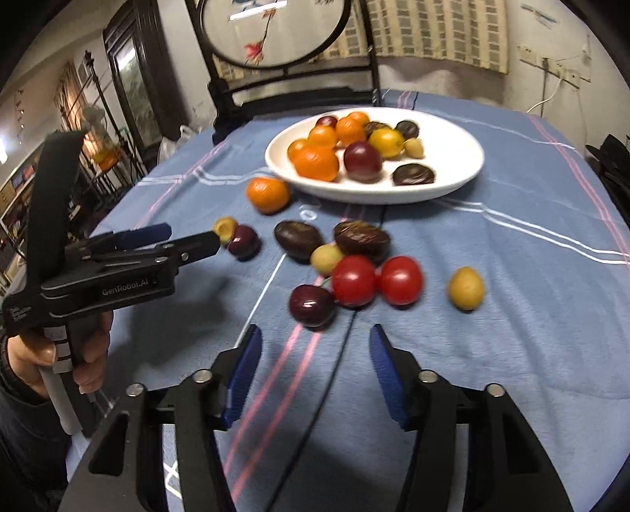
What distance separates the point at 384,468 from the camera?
0.089 meters

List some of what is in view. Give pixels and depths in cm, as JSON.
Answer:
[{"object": "stemmed dark cherry", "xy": [312, 307], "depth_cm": 13.9}, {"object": "dark wooden screen stand", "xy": [293, 100], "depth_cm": 39.9}, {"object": "white plate", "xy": [453, 158], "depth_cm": 23.1}]

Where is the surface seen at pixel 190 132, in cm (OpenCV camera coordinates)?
(-67.5, -72.9, 102.3)

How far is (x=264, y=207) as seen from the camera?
0.725 feet

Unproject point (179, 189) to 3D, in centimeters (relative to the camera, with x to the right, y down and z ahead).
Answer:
(-20.0, -11.5, 30.1)

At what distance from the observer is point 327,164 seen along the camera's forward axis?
0.693 ft

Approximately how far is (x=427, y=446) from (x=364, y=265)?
111 millimetres

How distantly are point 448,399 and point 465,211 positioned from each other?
0.184 m

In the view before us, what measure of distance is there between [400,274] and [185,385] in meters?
0.122

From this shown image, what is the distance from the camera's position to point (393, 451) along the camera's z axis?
9.4 centimetres

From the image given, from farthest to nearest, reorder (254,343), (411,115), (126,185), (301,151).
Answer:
(126,185)
(411,115)
(301,151)
(254,343)

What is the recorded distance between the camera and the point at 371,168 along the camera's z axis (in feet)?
0.683

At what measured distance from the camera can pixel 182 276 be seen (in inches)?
8.07

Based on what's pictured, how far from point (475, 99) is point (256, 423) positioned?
1210mm

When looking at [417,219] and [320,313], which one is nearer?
[320,313]

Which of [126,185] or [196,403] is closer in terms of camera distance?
[196,403]

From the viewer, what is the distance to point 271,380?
0.133 m

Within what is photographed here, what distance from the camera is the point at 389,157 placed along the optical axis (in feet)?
0.802
